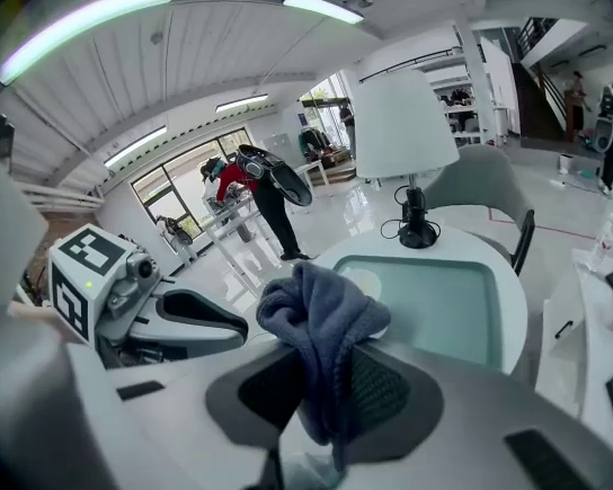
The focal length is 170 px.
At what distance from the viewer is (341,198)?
293.1 cm

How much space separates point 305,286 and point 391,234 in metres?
0.42

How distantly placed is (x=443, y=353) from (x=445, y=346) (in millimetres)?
11

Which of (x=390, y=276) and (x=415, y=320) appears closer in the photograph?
(x=415, y=320)

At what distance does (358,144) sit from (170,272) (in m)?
4.56

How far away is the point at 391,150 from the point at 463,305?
286 millimetres

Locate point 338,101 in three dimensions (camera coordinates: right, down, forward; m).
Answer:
(0.866, -4.335, 4.218)

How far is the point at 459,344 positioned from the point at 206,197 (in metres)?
2.13

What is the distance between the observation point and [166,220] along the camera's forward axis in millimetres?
3086

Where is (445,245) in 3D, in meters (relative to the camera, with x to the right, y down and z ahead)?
(0.324, -0.003, 0.323)

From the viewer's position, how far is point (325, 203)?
10.093ft

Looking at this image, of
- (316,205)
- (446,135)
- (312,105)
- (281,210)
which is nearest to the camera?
(446,135)

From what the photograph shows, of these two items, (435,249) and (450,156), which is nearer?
(450,156)

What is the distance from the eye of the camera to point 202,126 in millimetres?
3559

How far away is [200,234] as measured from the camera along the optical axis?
12.769ft

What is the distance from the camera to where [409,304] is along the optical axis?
25.7 cm

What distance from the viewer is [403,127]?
21.4 cm

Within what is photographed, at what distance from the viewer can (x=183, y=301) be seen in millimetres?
157

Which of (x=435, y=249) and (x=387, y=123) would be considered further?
(x=435, y=249)

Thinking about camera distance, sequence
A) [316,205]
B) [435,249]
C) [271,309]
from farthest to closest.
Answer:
[316,205] > [435,249] > [271,309]

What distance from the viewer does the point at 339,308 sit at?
0.10 meters

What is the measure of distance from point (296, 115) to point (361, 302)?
616.3 centimetres

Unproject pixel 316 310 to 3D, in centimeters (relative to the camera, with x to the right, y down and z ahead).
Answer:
(0.5, 3.9, 9.7)
